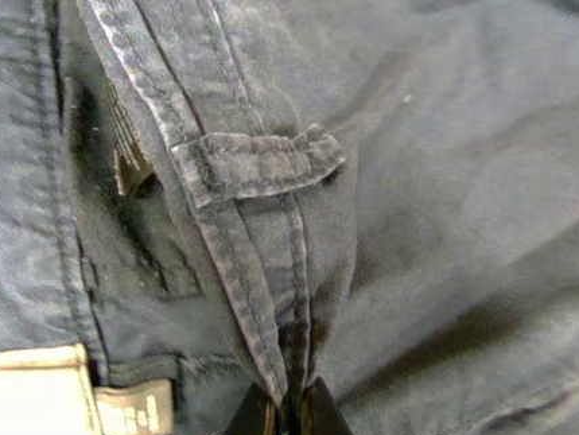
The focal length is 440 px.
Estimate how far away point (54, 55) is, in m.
0.123
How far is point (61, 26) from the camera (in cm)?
12.3
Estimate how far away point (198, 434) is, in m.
0.131
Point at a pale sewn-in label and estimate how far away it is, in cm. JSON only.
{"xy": [135, 408], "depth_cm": 12.7}
